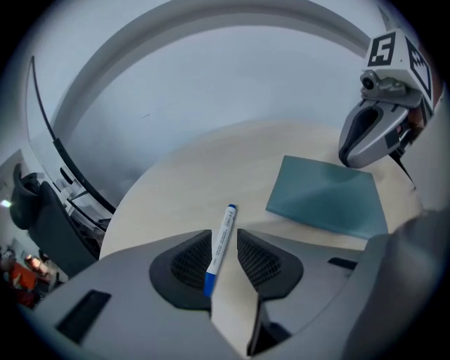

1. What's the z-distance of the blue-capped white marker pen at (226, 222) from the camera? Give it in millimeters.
158 millimetres
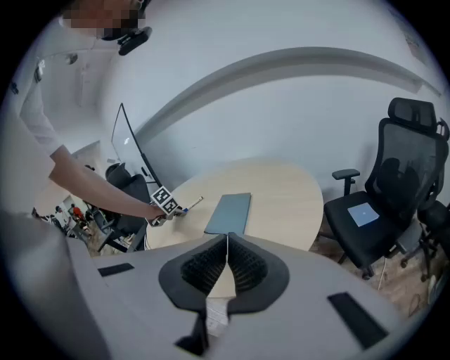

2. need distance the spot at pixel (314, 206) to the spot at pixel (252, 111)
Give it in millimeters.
816 millimetres
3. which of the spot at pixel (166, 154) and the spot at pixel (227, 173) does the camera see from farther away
The spot at pixel (166, 154)
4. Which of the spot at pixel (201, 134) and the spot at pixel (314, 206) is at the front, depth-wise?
The spot at pixel (314, 206)
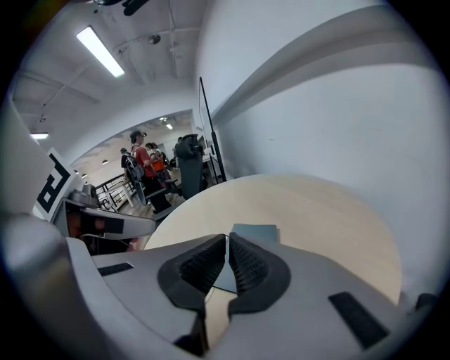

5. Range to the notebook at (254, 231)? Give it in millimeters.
337 millimetres
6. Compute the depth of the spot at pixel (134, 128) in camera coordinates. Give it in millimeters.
2554 millimetres
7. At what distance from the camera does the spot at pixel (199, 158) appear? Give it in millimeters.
884 millimetres
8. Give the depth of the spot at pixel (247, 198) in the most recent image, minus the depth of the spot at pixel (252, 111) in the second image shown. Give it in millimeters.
-203 millimetres
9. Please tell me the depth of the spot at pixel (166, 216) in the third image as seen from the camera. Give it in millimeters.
665 millimetres
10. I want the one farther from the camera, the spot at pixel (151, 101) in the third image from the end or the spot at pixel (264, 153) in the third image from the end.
The spot at pixel (151, 101) in the third image from the end
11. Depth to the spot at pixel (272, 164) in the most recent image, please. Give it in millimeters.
1021 millimetres
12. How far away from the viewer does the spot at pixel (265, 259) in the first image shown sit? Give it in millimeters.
63 millimetres
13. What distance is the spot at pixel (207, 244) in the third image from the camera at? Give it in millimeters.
78 millimetres
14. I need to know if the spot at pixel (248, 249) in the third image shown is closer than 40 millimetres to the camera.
No
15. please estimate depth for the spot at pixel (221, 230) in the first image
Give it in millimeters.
150 millimetres
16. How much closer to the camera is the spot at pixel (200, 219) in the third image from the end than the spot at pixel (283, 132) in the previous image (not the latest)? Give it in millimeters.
580 millimetres
